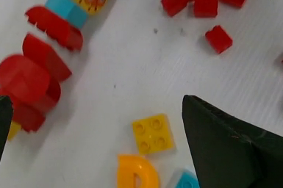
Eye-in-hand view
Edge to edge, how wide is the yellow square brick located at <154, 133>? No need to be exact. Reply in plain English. Just about 3 cm.
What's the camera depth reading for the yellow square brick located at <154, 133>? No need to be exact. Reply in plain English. 26 cm or so.
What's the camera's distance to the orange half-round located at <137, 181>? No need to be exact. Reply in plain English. It's about 27 cm away.
